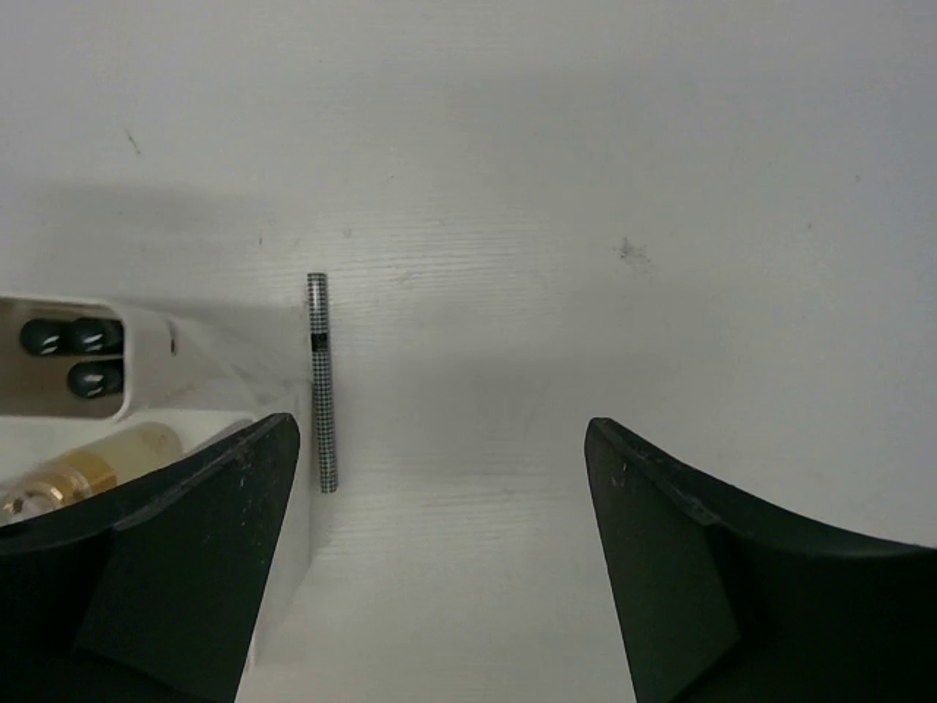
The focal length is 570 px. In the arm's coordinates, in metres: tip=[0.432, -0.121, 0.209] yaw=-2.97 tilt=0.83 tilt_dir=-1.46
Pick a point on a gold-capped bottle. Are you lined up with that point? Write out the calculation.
Gold-capped bottle: pixel (88, 469)
Going straight down, the gripper lands at: (435, 370)
Offset right in the picture ~ -0.158 m
Offset up in the picture ~ -0.039 m
Picture right, in the arm's axes = (cos(yaw), sin(yaw)) = (cos(-2.97), sin(-2.97)) = (-0.985, -0.171)
Picture up, in the arm's axes = (-sin(yaw), cos(yaw)) = (0.171, -0.985)
Move = offset right * picture right + offset up * picture up = -0.158 * (-0.985, -0.171) + (-0.039) * (0.171, -0.985) = (0.149, 0.065) m
Target = tip + move = (0.432, -0.121) + (0.149, 0.065) = (0.581, -0.056) m
Distance to move = sqrt(0.149**2 + 0.065**2) = 0.163 m
Lined up (within 0.02 m)? 0.163 >= 0.02, so no
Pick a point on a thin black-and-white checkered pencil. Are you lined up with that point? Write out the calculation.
Thin black-and-white checkered pencil: pixel (322, 381)
Going straight down, the gripper lands at: (435, 370)
Offset right in the picture ~ -0.065 m
Offset up in the picture ~ -0.006 m
Picture right, in the arm's axes = (cos(yaw), sin(yaw)) = (cos(-2.97), sin(-2.97)) = (-0.985, -0.171)
Picture up, in the arm's axes = (-sin(yaw), cos(yaw)) = (0.171, -0.985)
Move = offset right * picture right + offset up * picture up = -0.065 * (-0.985, -0.171) + (-0.006) * (0.171, -0.985) = (0.063, 0.017) m
Target = tip + move = (0.432, -0.121) + (0.063, 0.017) = (0.495, -0.104) m
Distance to move = sqrt(0.063**2 + 0.017**2) = 0.065 m
Lined up (within 0.02 m)? 0.065 >= 0.02, so no
